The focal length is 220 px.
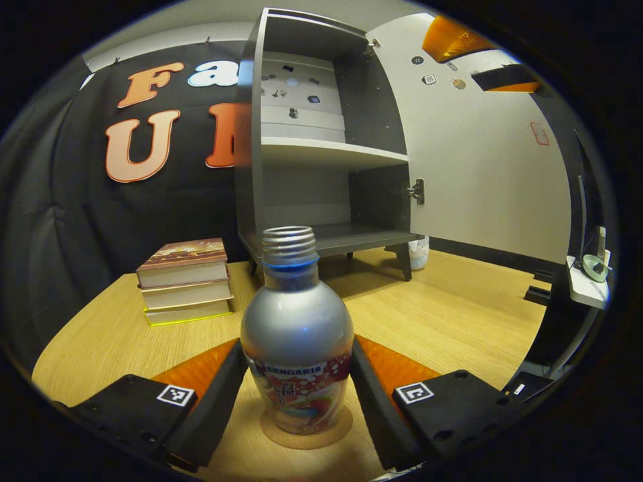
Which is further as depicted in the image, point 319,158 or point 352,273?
point 352,273

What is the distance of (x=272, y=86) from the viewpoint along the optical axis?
20.39 inches

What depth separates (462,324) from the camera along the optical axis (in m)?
0.297

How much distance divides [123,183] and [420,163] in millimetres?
902

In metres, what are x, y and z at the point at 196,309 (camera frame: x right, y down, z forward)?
(-0.225, 0.145, 0.326)

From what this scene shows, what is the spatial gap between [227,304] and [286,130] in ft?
1.851

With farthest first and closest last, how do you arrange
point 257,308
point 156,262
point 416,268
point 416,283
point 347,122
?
1. point 347,122
2. point 416,268
3. point 416,283
4. point 156,262
5. point 257,308

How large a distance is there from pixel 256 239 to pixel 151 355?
0.901 feet

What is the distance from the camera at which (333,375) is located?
101 mm

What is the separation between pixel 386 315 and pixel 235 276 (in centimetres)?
42.4

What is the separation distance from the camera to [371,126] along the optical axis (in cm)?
53.8

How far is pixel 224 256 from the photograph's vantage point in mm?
358

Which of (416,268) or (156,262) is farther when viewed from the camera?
(416,268)

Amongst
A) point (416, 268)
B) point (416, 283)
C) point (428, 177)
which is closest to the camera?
point (428, 177)

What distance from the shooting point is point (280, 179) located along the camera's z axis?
1.807 ft

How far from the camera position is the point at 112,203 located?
0.473 metres

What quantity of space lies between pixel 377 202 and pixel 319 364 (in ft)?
1.724

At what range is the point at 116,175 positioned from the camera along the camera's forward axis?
457mm

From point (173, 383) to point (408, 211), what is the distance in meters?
0.513

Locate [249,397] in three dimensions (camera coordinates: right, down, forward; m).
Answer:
(-0.073, 0.204, 0.171)

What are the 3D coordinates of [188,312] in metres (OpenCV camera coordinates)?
(-0.240, 0.150, 0.318)

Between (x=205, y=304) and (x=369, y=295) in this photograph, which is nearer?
(x=205, y=304)

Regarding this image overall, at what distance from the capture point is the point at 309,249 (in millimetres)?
104
